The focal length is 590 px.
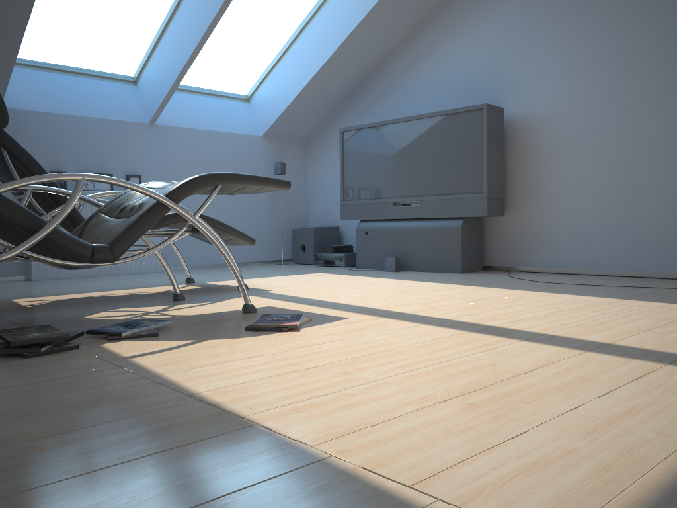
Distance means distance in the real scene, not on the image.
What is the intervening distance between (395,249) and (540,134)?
5.38ft

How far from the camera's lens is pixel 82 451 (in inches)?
45.2

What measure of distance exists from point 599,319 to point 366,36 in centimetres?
416

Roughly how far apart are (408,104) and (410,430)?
17.2 feet

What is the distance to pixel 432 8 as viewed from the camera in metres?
5.78

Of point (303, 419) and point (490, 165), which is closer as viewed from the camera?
point (303, 419)

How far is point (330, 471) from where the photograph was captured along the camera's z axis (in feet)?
3.38

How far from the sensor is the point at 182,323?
106 inches

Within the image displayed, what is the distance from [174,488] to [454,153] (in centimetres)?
458

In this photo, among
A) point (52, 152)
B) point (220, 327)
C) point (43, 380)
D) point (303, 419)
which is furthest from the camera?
point (52, 152)

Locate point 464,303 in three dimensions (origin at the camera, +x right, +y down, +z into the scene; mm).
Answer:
(682, 270, 3176)

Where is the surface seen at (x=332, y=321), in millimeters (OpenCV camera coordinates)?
(-25, 307, 2656)

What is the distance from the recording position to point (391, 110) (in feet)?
20.6

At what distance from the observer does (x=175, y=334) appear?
2.41 m

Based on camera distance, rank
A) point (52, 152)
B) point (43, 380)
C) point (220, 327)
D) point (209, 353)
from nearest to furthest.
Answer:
point (43, 380) < point (209, 353) < point (220, 327) < point (52, 152)

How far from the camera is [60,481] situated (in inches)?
39.9

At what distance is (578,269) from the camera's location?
190 inches

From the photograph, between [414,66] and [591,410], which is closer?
[591,410]

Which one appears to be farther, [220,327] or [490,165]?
[490,165]

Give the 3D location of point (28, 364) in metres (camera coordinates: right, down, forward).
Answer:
(-1.01, 0.36, 1.91)

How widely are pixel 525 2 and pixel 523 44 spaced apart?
0.36 m

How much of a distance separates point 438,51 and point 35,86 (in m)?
3.80

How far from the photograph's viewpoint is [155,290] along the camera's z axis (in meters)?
4.19
